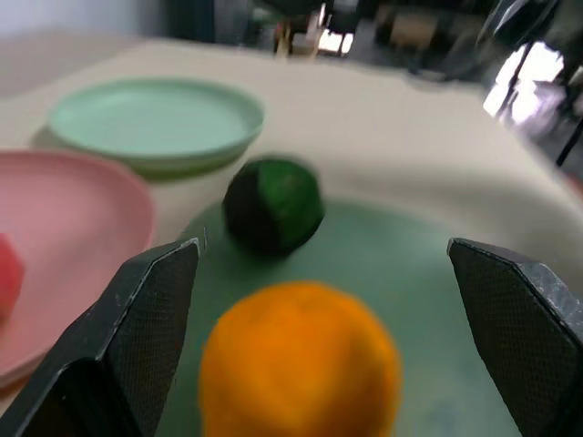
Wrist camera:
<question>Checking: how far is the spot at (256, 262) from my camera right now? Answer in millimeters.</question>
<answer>About 219 mm from the camera.</answer>
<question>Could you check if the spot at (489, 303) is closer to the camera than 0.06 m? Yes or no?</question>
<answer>no</answer>
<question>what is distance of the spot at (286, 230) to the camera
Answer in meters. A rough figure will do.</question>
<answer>The camera is 0.20 m from the spot at (286, 230).</answer>
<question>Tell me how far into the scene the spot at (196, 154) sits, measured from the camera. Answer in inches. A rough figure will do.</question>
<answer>Its depth is about 12 in.</answer>
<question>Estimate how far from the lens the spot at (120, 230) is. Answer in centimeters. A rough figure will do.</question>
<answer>I'd say 23 cm.</answer>
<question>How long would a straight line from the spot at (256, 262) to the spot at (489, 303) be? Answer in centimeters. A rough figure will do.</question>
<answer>Close to 15 cm.</answer>
